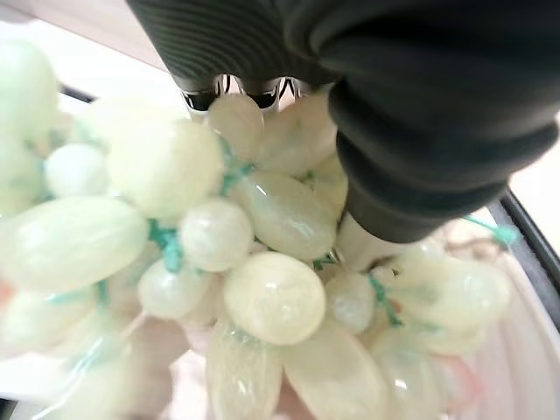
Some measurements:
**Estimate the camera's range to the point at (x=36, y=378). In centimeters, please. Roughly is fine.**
11

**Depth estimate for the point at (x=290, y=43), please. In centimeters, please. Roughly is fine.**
6

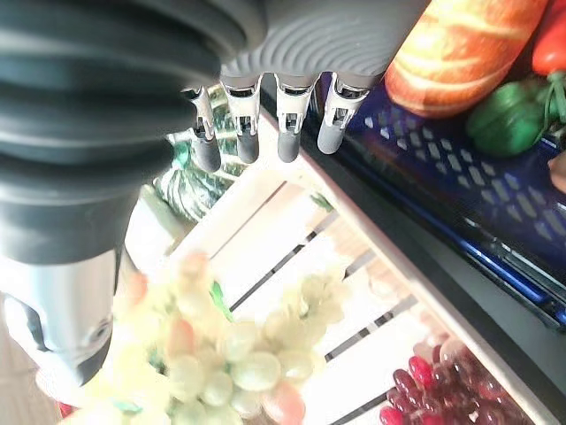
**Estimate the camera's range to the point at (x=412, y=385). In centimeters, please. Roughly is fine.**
30

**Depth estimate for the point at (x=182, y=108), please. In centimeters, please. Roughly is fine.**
6

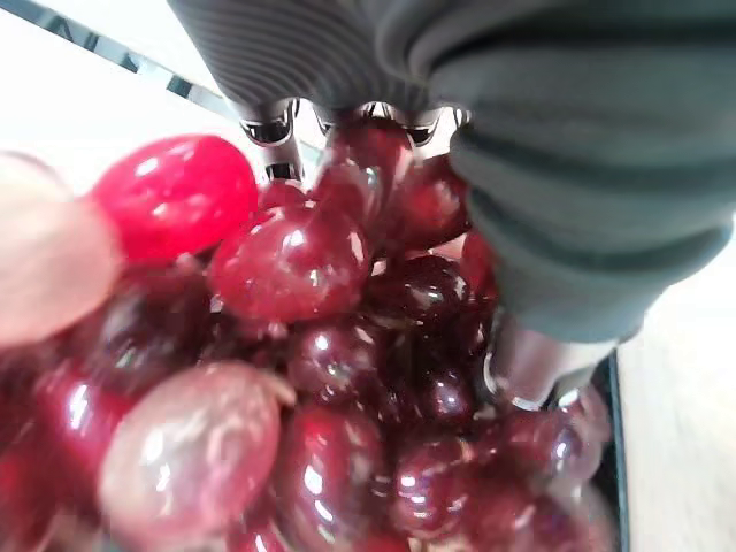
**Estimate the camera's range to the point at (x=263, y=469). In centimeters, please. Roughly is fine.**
7

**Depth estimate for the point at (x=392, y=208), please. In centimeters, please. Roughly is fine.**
10

